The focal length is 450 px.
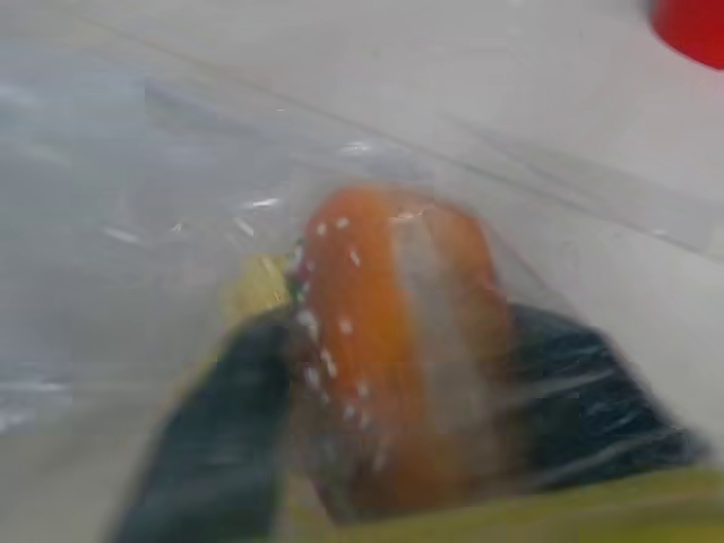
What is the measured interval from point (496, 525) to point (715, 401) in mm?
94

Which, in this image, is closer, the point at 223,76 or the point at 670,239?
the point at 670,239

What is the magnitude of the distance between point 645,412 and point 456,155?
0.132 meters

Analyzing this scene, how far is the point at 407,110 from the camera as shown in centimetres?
19.9

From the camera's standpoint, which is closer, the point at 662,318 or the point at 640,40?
the point at 662,318

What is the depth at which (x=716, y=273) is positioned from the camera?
0.145 metres

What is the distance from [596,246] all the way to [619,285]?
1.7cm

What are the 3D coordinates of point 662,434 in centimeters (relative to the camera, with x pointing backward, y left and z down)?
(-6.7, -4.7, 2.5)

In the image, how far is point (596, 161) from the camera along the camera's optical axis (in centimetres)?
18.0

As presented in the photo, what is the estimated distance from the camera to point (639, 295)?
140mm

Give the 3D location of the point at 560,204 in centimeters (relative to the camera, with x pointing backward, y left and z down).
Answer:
(-16.4, -7.6, -2.6)

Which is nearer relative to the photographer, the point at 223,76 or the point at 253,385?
the point at 253,385

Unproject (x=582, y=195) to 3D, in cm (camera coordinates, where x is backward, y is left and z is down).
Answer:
(-16.7, -8.6, -3.0)

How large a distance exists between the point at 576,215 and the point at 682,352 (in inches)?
2.24

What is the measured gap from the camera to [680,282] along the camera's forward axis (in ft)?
0.470

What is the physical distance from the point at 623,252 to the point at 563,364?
10.0cm

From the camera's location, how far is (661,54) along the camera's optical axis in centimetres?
23.3

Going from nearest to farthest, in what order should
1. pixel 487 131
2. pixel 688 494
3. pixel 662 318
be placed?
pixel 688 494, pixel 662 318, pixel 487 131

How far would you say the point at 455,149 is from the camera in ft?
0.598

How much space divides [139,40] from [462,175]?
0.637 feet

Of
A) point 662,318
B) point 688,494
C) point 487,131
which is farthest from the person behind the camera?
point 487,131

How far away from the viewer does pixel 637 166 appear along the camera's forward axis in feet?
0.583

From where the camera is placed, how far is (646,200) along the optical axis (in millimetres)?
166
